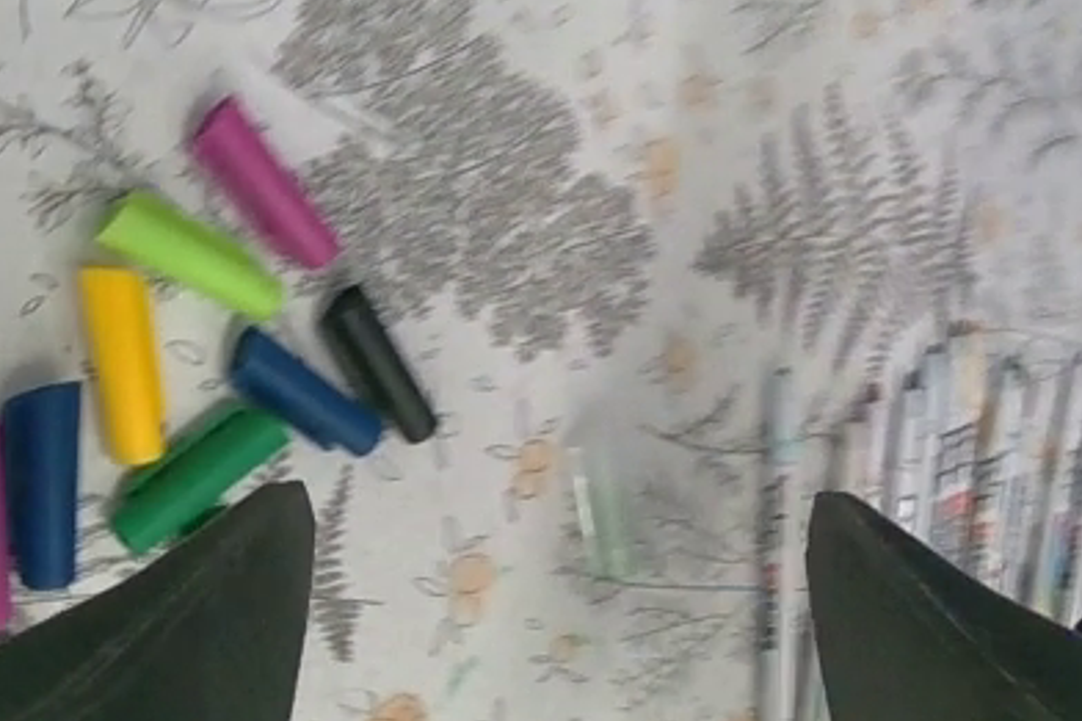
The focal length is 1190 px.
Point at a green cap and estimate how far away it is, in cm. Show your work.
Location: (186, 250)
Endpoints: (115, 213), (280, 296)
Span in the image = sqrt((280 - 115)^2 + (296 - 213)^2) = 185 px
True span: about 3.9 cm
Distance = focal length * true span / span in the image = 1190 * 3.9 / 185 = 25.1 cm
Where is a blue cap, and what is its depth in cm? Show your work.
Location: (48, 410)
Endpoints: (40, 388), (40, 589)
Span in the image = 589 - 388 = 201 px
True span: about 4.0 cm
Distance = focal length * true span / span in the image = 1190 * 4.0 / 201 = 23.7 cm
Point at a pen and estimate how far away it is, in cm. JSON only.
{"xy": [779, 595], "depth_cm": 39.9}
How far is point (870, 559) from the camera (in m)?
0.12
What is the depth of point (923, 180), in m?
0.44
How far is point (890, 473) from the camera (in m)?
0.43
